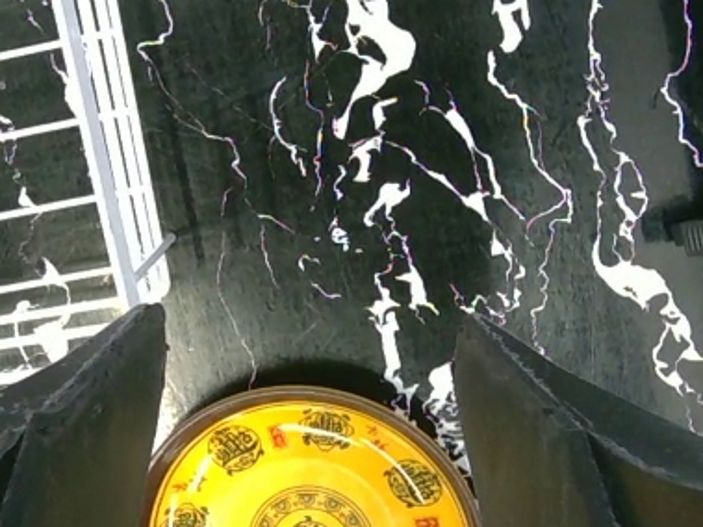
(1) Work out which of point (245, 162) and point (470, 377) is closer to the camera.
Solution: point (470, 377)
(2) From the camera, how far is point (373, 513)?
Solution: 12.3 inches
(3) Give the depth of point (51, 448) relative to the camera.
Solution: 3.3 inches
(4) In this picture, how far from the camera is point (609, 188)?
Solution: 11.5 inches
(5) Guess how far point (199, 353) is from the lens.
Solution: 12.2 inches
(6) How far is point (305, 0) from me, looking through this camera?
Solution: 11.3 inches
